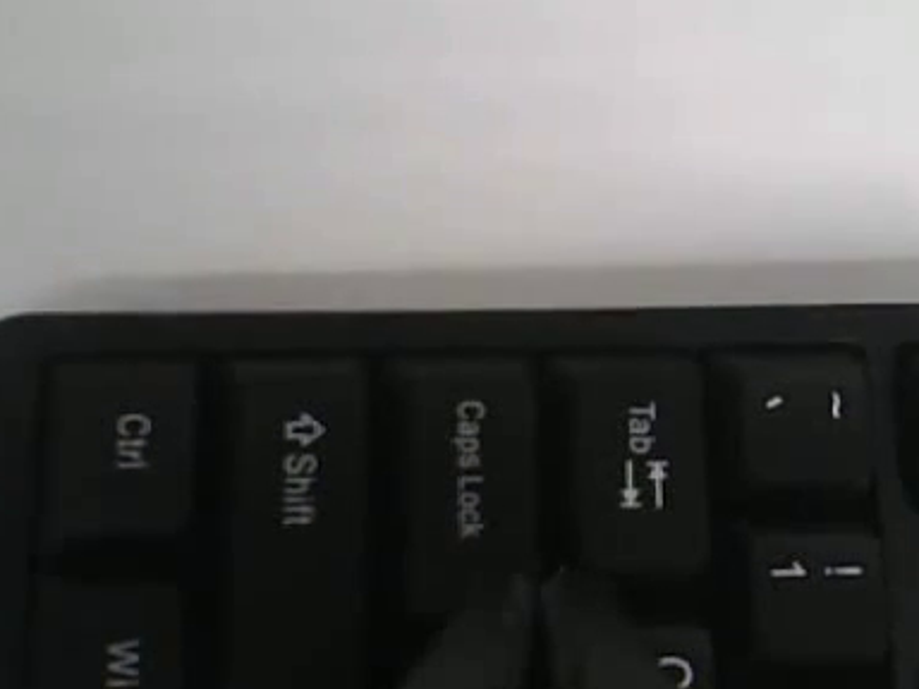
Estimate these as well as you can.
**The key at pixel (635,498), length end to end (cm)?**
2.5 cm

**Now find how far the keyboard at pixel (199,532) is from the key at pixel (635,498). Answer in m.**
0.048 m

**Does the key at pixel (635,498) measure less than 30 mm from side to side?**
Yes

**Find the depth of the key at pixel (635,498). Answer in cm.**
13.1 cm

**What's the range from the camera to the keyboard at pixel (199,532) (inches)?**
5.1 in

